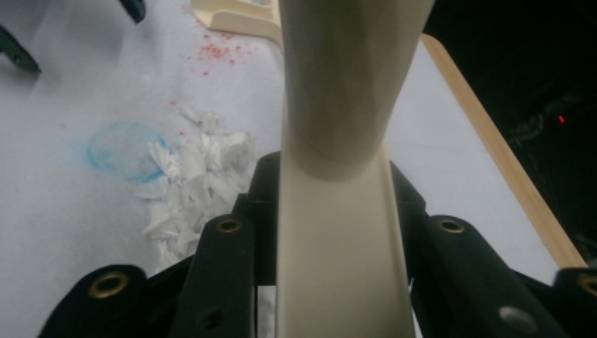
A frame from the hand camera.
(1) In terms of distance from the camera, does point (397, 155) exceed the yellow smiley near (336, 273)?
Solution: Not visible
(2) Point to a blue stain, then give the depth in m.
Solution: (128, 149), 0.198 metres
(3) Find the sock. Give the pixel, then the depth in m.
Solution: No sock visible
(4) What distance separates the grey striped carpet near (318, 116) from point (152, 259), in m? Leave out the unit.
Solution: No grey striped carpet in this image
